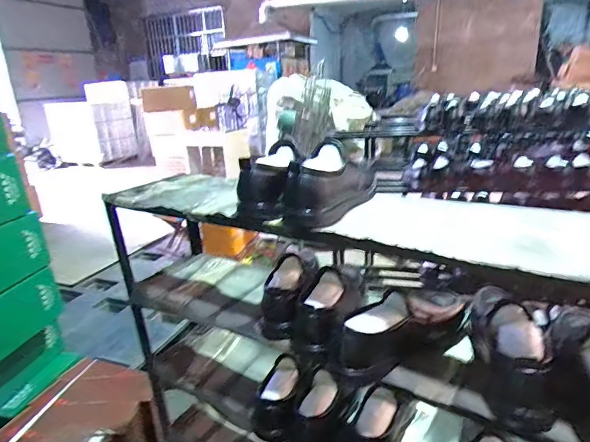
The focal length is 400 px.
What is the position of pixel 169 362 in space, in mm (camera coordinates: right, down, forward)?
(-323, 364, 1018)

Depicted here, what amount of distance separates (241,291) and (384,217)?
1.275m

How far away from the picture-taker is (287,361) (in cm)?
86.4

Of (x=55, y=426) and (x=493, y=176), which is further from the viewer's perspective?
(x=493, y=176)

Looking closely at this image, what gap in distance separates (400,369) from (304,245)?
6.875ft

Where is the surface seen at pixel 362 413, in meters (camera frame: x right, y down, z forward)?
(0.126, 0.360, 0.741)

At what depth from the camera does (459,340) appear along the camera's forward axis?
0.683 metres

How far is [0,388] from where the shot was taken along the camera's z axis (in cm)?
126.2

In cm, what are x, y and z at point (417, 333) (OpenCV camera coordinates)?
(19.6, 18.0, 63.1)

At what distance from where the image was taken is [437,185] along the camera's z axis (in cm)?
170.3

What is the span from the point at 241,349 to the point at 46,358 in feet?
3.087

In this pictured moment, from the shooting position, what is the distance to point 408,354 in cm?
63.3

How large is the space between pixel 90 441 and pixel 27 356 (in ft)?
1.310

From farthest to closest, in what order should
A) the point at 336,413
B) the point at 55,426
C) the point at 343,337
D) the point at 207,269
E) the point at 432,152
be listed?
the point at 432,152
the point at 55,426
the point at 207,269
the point at 336,413
the point at 343,337

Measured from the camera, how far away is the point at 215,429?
1083mm

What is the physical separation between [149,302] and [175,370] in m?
0.209

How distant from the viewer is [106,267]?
2553 millimetres

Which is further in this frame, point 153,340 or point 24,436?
point 153,340

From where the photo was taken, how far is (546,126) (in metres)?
1.546

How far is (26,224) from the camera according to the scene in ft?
4.286

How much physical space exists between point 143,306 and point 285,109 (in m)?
2.140

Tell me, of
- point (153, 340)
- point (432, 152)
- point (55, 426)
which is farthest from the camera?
point (432, 152)

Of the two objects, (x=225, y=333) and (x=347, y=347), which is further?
(x=225, y=333)
